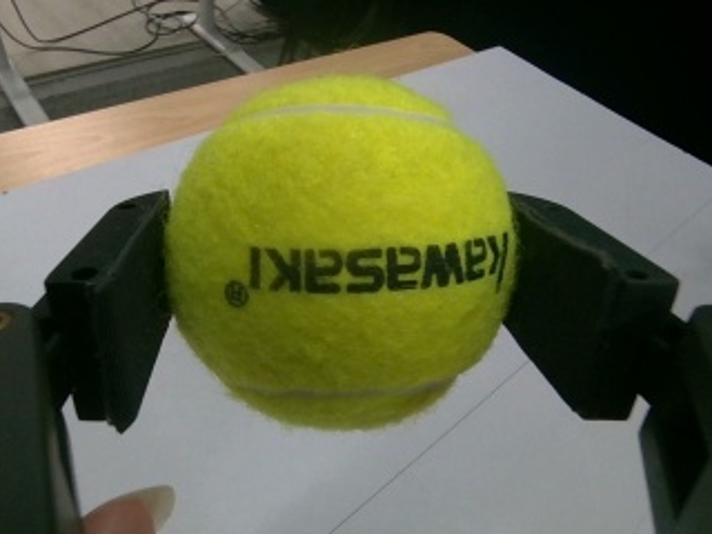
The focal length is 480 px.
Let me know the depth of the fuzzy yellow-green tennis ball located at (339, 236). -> The fuzzy yellow-green tennis ball located at (339, 236) sits about 62 millimeters away.
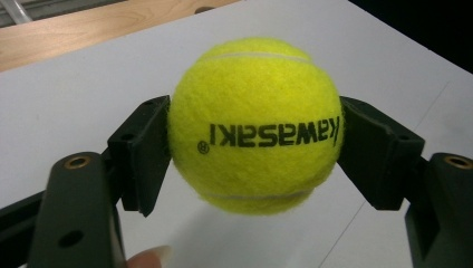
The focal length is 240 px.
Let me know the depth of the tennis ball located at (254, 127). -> The tennis ball located at (254, 127) sits about 62 millimeters away.
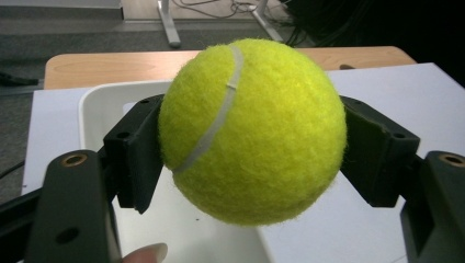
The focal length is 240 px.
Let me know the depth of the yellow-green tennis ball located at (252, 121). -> The yellow-green tennis ball located at (252, 121) sits about 56 millimeters away.
